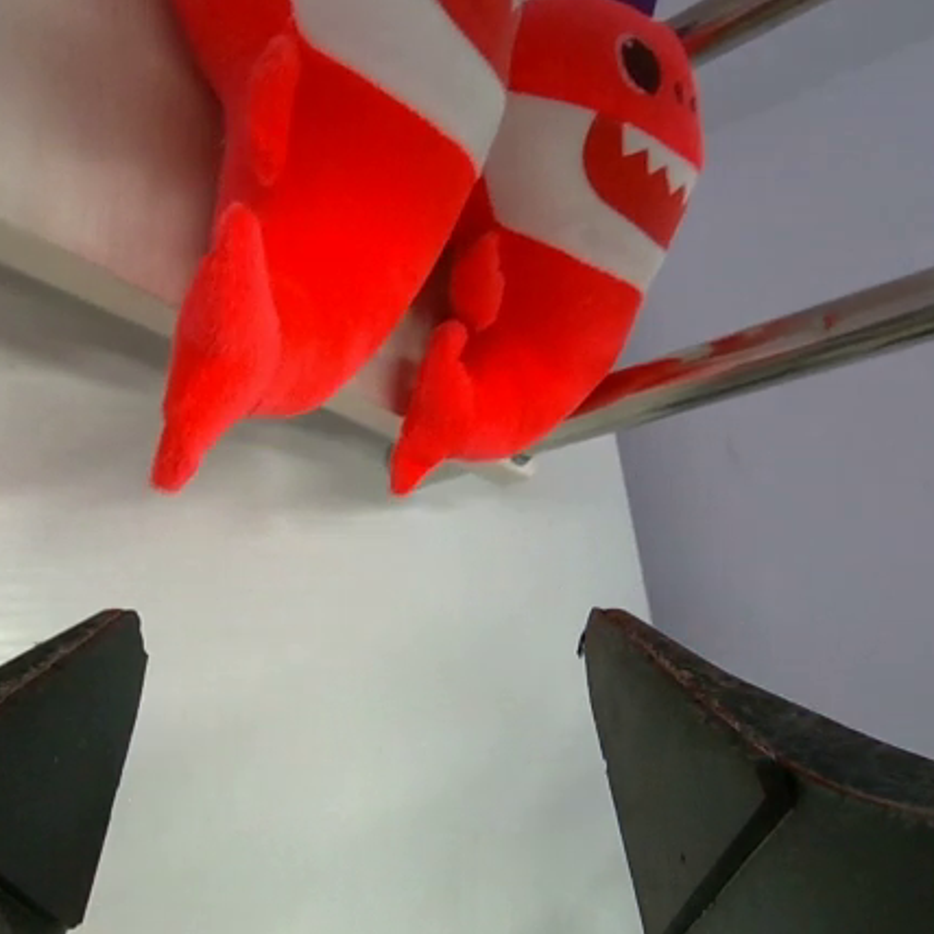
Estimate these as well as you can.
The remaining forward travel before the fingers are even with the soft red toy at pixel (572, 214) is 0.206 m.
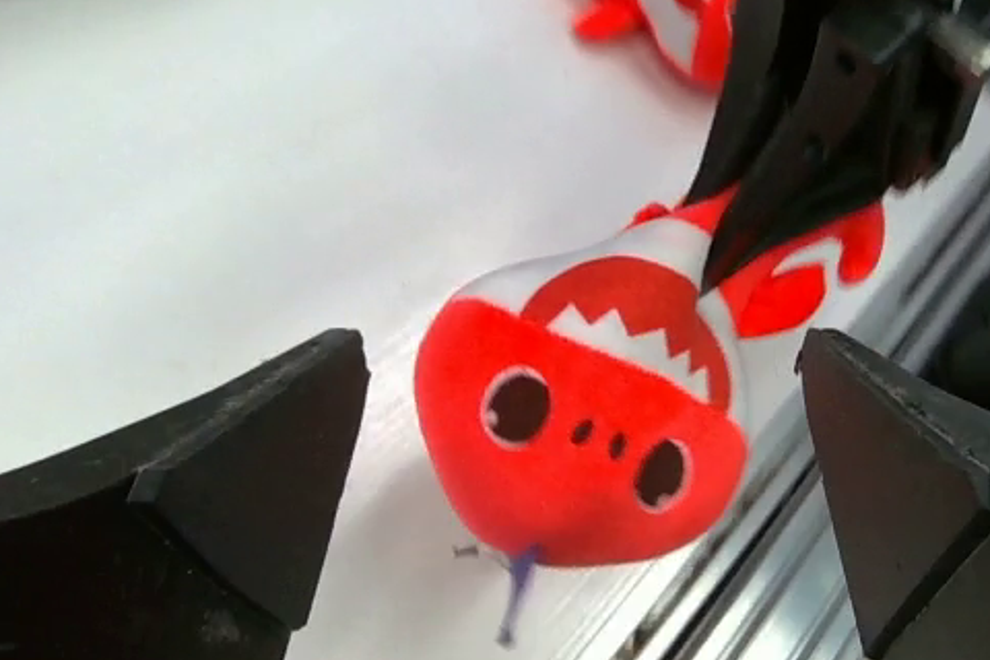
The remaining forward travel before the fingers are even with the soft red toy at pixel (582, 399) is 0.038 m.
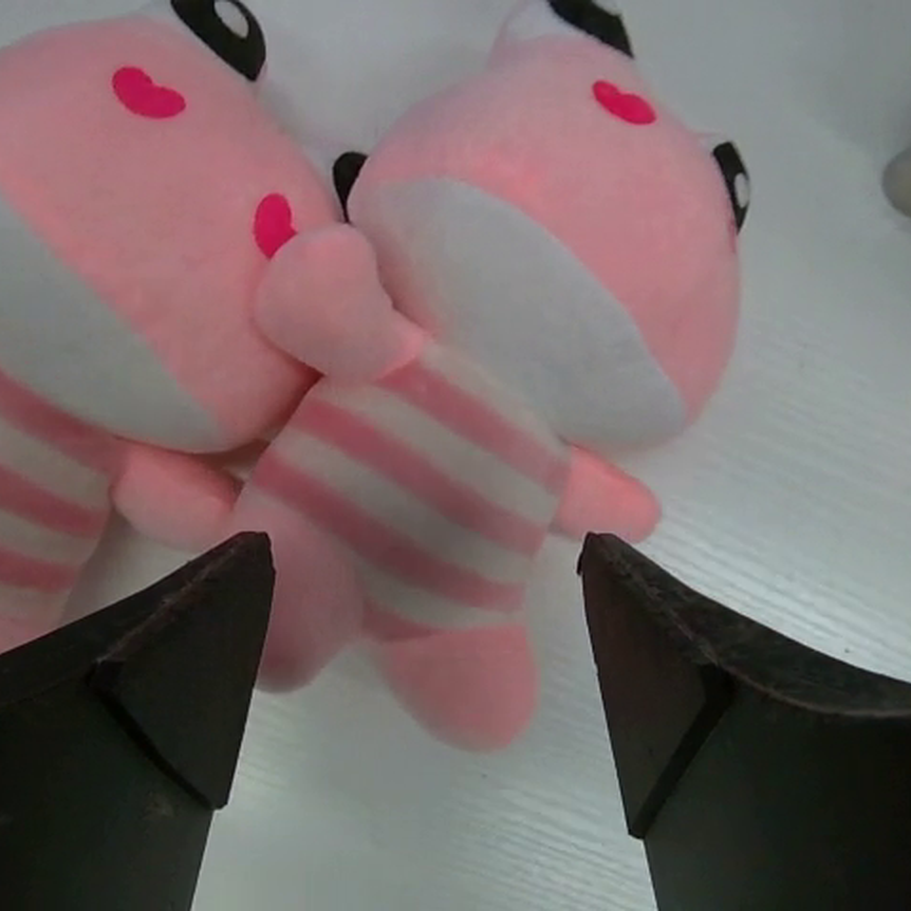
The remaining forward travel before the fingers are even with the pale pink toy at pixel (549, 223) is 0.061 m.
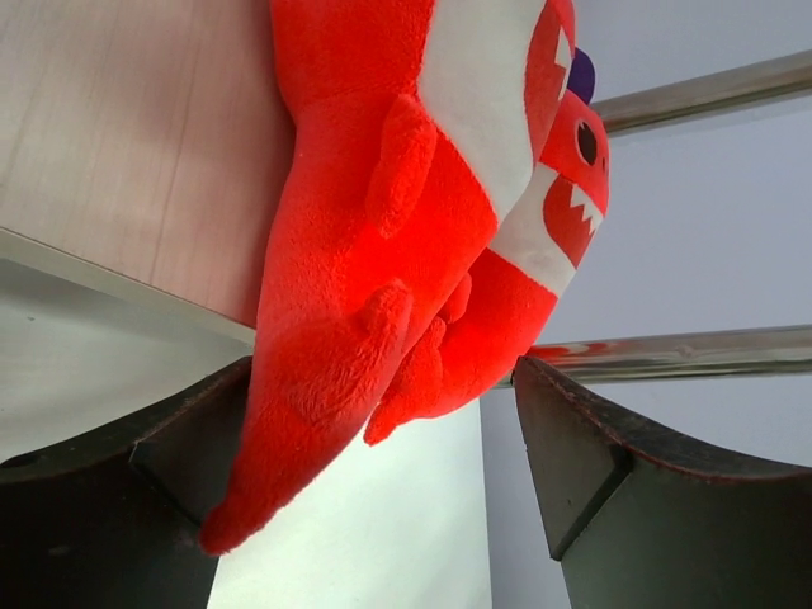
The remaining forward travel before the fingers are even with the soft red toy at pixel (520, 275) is 0.088 m.
